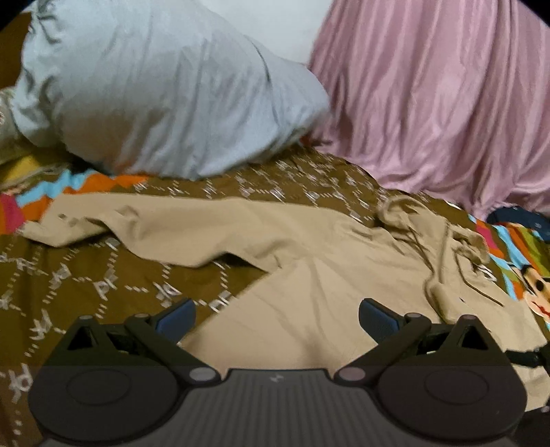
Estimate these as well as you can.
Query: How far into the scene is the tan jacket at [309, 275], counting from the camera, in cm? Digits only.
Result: 30.9
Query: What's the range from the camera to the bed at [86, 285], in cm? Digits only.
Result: 21.3
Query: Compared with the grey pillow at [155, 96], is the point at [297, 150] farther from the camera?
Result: Yes
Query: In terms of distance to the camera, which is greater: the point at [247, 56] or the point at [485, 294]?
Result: point at [247, 56]
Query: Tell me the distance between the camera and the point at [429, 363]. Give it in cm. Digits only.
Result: 5.7
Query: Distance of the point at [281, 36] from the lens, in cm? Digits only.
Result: 100.8
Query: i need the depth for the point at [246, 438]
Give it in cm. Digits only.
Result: 3.8
